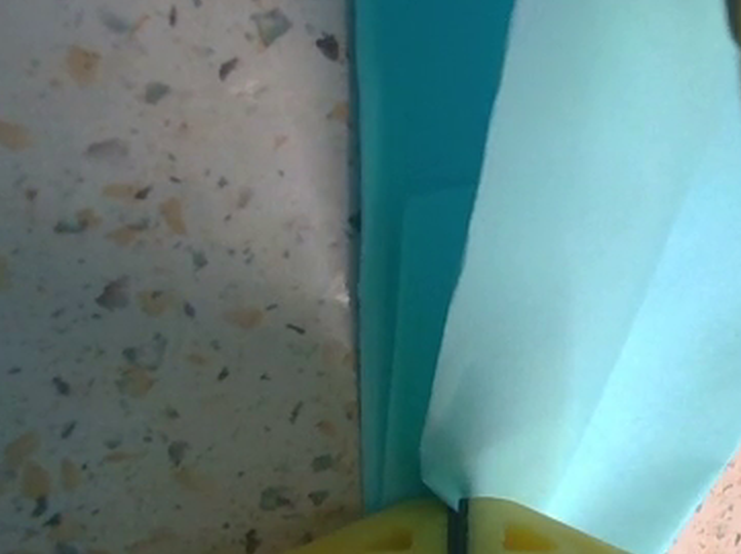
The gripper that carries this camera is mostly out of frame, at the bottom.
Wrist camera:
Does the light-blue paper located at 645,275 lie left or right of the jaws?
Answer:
Right, no doubt.
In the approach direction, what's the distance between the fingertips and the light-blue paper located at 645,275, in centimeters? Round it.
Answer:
Approx. 2 centimeters.
